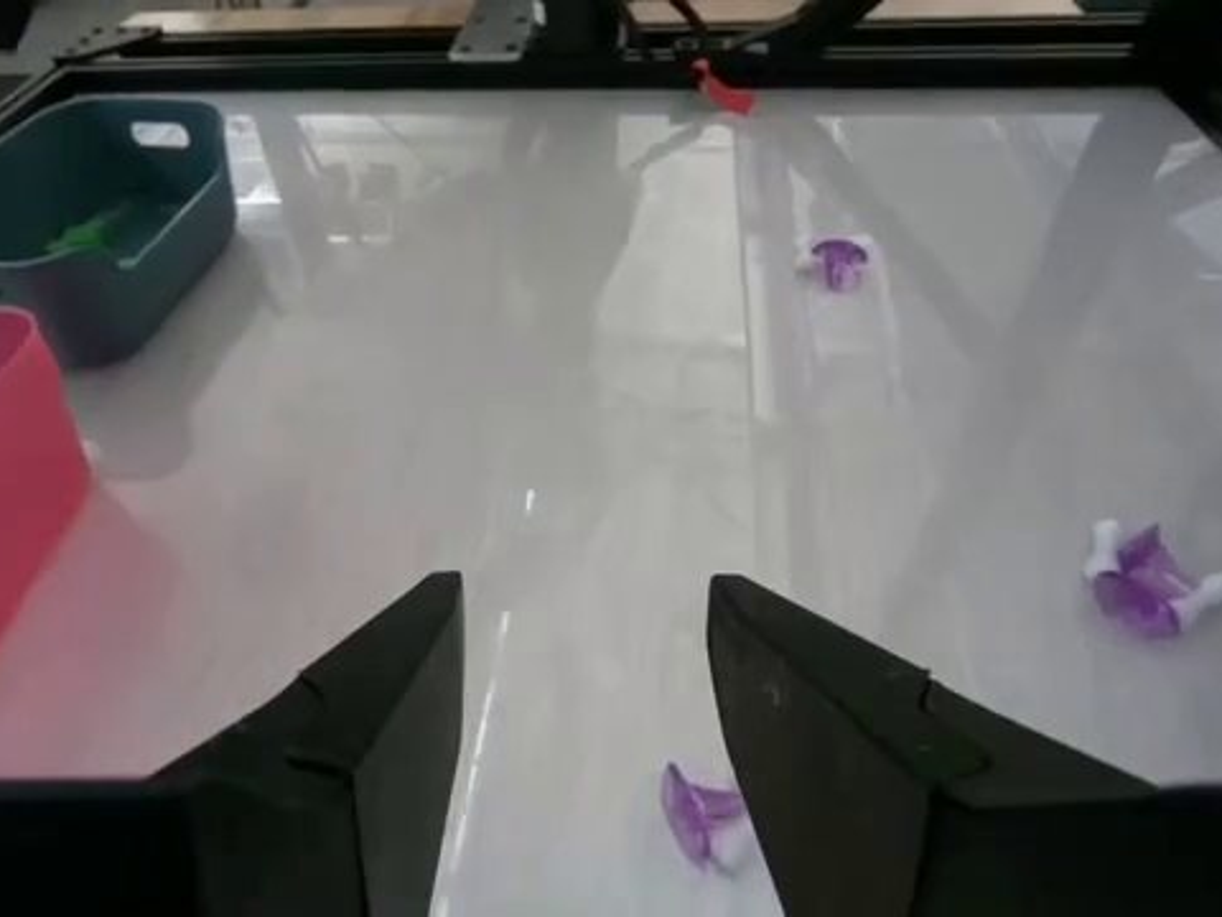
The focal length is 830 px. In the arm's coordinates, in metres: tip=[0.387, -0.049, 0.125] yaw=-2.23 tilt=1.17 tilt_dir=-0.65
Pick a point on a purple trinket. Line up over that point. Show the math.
Purple trinket: pixel (696, 813)
Going straight down, the gripper lands: below the image
Error right in the image ≈ 0.032 m
Error up in the image ≈ 0.027 m
Image right, in the arm's axes = (cos(yaw), sin(yaw)) = (cos(-2.23), sin(-2.23)) = (-0.612, -0.790)
Image up, in the arm's axes = (-sin(yaw), cos(yaw)) = (0.790, -0.612)
Move = error right * image right + error up * image up = 0.032 * (-0.612, -0.790) + 0.027 * (0.790, -0.612) = (0.002, -0.042) m
Target = tip + move = (0.387, -0.049) + (0.002, -0.042) = (0.389, -0.091) m
Distance to move = sqrt(0.002^2 + (-0.042)^2) = 0.042 m
Lined up before the move (within 0.02 m)? 0.042 >= 0.02, so no
